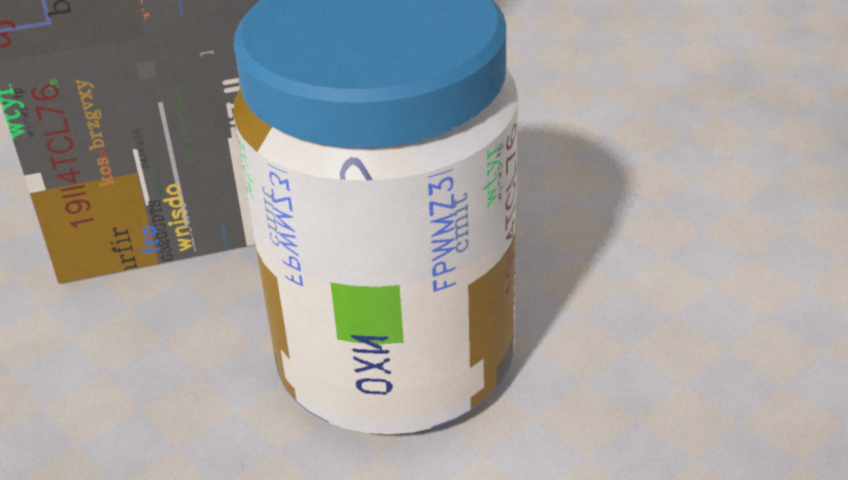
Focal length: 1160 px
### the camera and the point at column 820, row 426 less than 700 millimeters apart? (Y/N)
Y.

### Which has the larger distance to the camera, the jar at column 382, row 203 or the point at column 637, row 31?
The point at column 637, row 31.

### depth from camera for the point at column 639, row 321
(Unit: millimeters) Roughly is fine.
The point at column 639, row 321 sits about 338 millimeters away.

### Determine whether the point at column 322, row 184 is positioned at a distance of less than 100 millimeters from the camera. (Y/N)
N.

